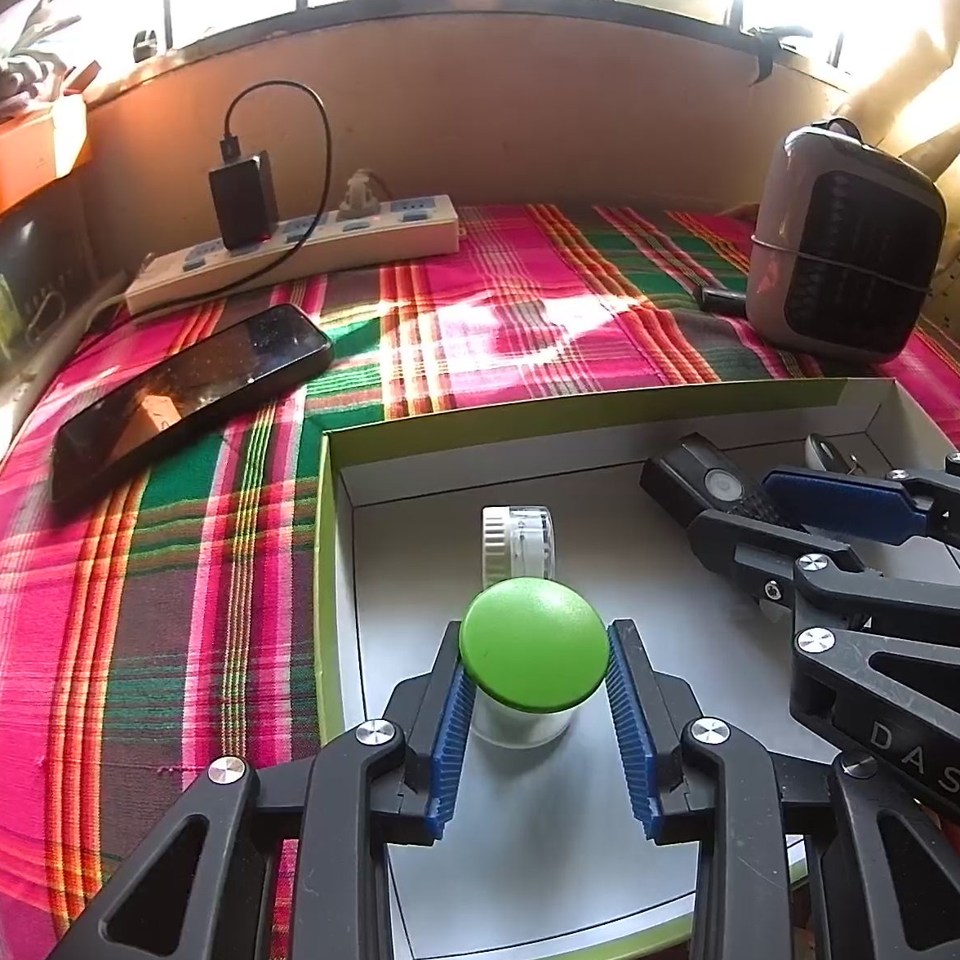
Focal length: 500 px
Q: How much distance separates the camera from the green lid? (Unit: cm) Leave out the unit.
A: 10.1
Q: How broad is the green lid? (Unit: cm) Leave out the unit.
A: 3.1
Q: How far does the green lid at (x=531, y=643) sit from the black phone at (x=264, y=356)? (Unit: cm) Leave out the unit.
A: 19.9
